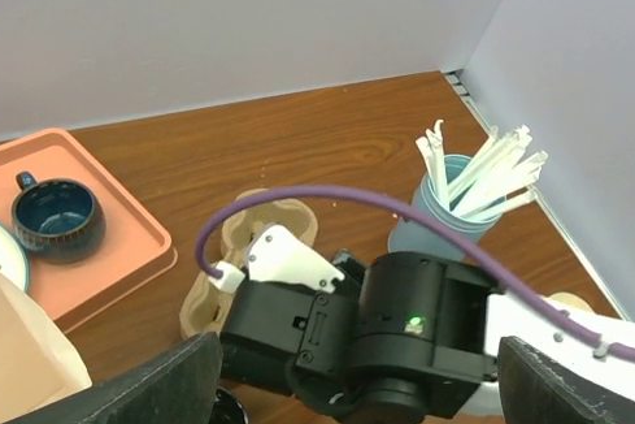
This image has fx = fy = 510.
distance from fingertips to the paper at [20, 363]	27.0 cm
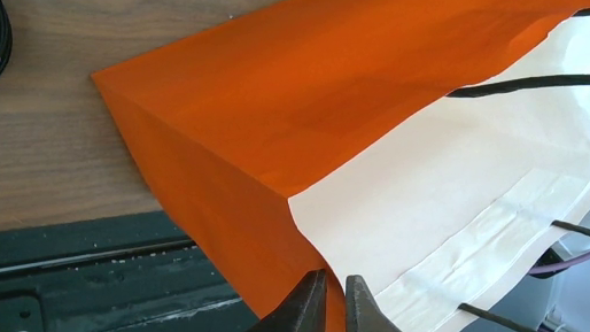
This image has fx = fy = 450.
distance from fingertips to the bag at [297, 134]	5.5 cm
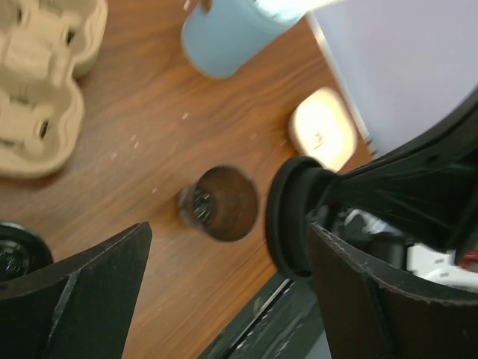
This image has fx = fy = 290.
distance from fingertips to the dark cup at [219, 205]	27.3 cm
